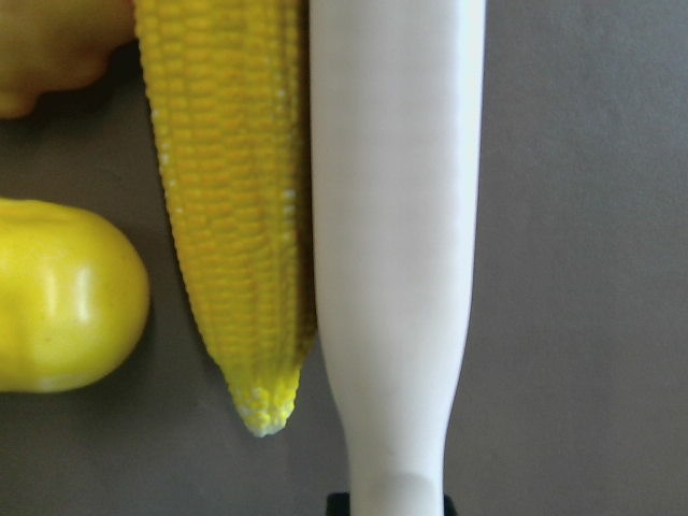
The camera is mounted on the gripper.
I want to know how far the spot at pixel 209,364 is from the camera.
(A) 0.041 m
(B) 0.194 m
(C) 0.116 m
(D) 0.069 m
B
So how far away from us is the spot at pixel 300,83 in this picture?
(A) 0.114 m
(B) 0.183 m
A
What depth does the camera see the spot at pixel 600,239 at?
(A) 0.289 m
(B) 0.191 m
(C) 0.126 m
B
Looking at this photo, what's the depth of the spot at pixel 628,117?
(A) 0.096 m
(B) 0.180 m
B
